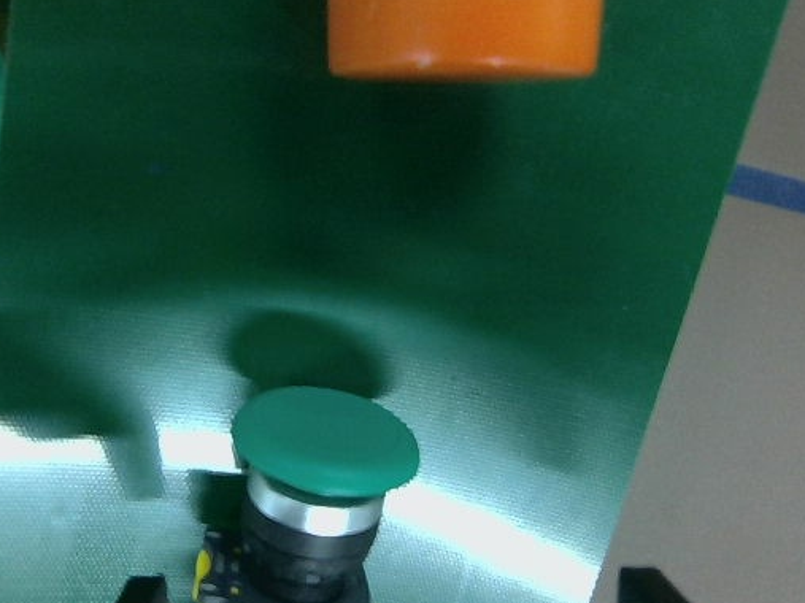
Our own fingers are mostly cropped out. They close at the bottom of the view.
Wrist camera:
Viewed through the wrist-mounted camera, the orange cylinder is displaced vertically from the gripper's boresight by 10.8 centimetres up.
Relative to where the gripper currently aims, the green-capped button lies 1.3 centimetres to the left and 3.7 centimetres up.
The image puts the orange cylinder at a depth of 10.6 centimetres.
